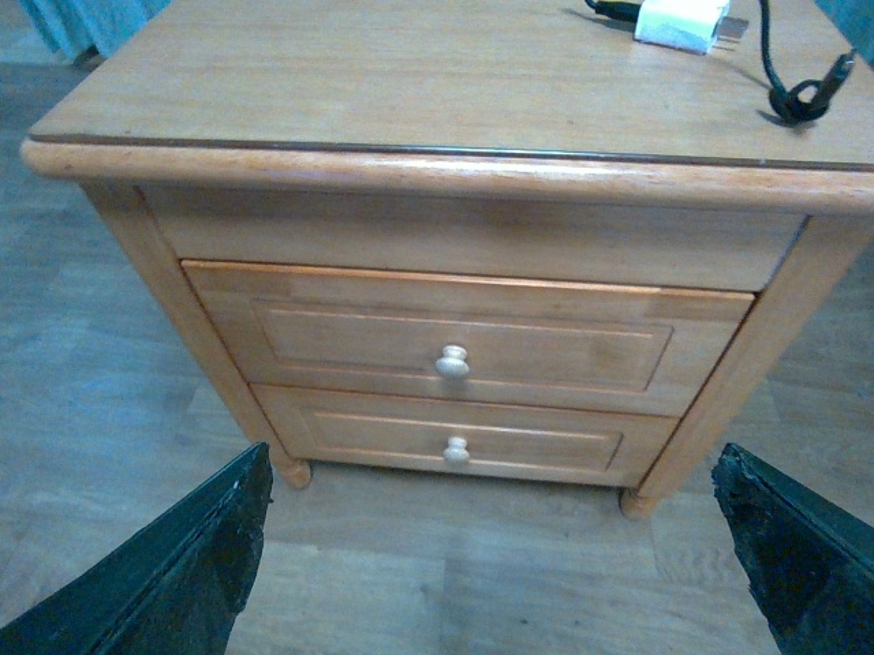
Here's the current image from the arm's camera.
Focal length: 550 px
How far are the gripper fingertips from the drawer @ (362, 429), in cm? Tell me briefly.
It measures 42.6 cm.
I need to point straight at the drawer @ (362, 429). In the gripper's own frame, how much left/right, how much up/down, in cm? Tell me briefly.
Move 8.1 cm to the left and 26.5 cm down.
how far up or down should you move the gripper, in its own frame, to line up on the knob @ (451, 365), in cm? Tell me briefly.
Move 14.0 cm down.
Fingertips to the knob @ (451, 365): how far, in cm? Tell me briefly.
That's about 28.2 cm.
